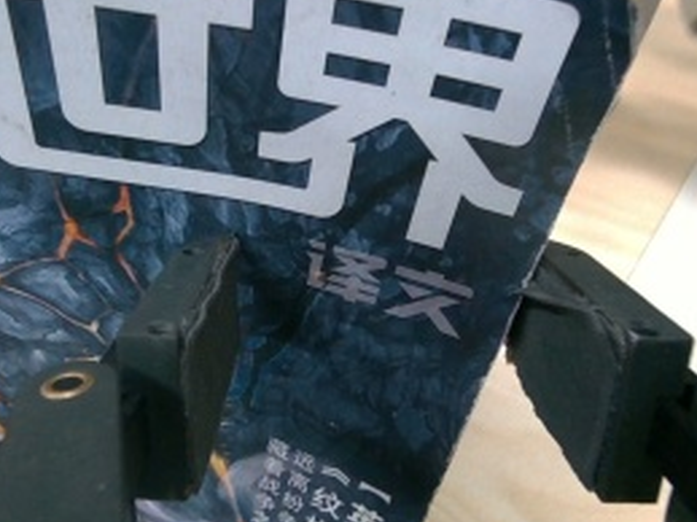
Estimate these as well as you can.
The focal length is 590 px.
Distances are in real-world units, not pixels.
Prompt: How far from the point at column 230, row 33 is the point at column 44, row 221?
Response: 4.7 centimeters

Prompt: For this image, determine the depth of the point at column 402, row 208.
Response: 8.3 centimeters

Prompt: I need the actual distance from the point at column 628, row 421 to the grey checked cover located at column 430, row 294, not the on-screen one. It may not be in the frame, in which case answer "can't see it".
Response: can't see it

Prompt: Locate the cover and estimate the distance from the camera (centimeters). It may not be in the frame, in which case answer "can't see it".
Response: column 157, row 119, 8.5 centimeters

